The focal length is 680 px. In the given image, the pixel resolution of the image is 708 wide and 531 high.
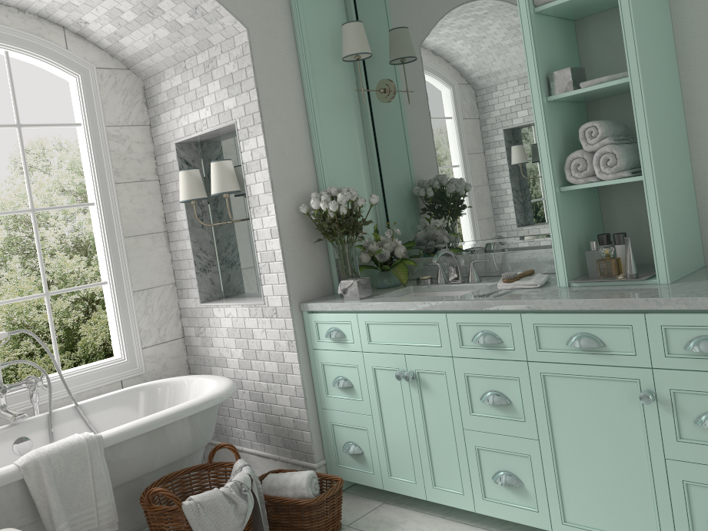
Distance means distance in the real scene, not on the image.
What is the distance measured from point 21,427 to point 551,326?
286 centimetres

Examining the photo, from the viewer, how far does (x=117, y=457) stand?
11.0 feet

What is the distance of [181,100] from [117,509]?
8.09 feet

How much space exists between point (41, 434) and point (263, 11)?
270 cm

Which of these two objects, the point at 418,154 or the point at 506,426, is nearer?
the point at 506,426

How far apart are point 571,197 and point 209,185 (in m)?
2.49

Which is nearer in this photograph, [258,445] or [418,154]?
[418,154]

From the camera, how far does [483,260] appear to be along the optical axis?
369cm

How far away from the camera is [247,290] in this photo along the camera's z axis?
14.8ft

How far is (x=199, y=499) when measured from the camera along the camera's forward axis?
3.00 metres

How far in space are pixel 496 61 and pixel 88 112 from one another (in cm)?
261

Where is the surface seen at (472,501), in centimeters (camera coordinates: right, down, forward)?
(57, 113, 334)

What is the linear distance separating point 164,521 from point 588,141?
8.17ft

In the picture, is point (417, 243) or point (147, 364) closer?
point (417, 243)

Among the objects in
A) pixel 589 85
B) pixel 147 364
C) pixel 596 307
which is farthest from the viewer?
pixel 147 364

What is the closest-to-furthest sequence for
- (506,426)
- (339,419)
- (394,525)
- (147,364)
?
(506,426), (394,525), (339,419), (147,364)

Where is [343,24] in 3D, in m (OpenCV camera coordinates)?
(-0.06, -1.43, 3.99)

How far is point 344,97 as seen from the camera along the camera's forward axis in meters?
4.26

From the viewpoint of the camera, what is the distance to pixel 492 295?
3198 millimetres

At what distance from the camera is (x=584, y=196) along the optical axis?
3.27 meters

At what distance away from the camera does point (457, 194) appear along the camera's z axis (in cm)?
396

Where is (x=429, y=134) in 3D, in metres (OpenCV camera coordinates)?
(0.45, -0.79, 4.03)

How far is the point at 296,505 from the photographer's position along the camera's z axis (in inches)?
136
